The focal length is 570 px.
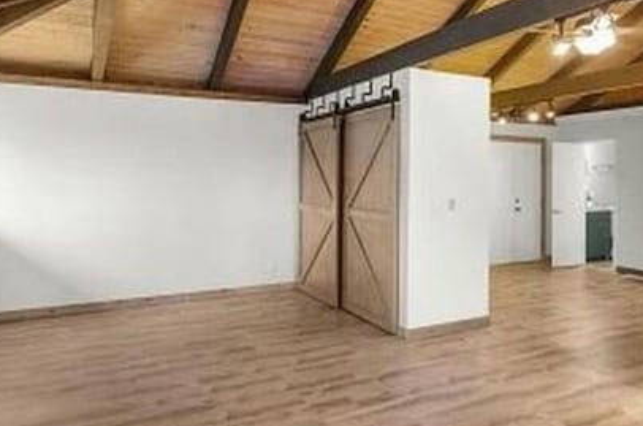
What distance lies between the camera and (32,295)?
21.5 ft

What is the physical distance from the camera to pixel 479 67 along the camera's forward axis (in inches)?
291

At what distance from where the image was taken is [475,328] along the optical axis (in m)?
5.52

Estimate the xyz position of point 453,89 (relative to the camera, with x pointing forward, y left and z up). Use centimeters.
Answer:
(535, -129, 120)

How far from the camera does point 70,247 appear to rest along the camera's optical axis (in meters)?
6.69

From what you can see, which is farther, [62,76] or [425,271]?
[62,76]

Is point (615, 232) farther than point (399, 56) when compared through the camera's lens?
Yes

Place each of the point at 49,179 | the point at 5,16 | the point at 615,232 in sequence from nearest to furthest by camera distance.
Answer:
the point at 5,16
the point at 49,179
the point at 615,232

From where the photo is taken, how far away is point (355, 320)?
6.00m

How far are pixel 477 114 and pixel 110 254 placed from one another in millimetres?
4400

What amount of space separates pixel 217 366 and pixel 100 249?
283 centimetres

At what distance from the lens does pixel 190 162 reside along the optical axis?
717 cm

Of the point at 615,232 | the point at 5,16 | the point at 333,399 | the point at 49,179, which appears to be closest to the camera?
the point at 333,399

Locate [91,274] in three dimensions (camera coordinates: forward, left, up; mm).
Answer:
(6792, 2533, -672)

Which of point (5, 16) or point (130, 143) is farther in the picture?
point (130, 143)

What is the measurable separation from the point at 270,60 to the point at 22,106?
263 centimetres

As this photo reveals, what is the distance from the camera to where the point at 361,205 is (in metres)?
6.06

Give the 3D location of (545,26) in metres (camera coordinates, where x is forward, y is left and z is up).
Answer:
(3.86, -1.61, 1.35)

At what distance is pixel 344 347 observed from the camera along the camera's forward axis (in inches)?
199

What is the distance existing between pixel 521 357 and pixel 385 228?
5.71 ft

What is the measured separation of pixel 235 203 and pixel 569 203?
5.60 m

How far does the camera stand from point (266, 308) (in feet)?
21.9

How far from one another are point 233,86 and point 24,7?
268 cm
